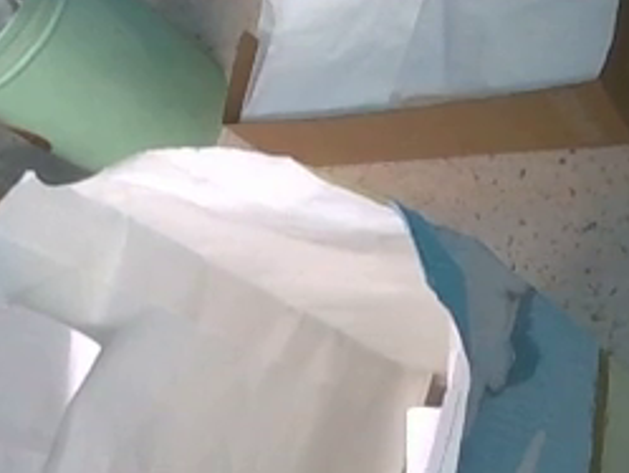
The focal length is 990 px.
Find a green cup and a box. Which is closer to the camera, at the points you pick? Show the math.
Green cup: pixel (87, 72), depth ≈ 52.9 cm
Box: pixel (592, 112), depth ≈ 43.7 cm
Depths: 43.7 < 52.9
Answer: box
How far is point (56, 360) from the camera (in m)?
0.277
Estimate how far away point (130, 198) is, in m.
0.248
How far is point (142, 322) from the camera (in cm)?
29.3
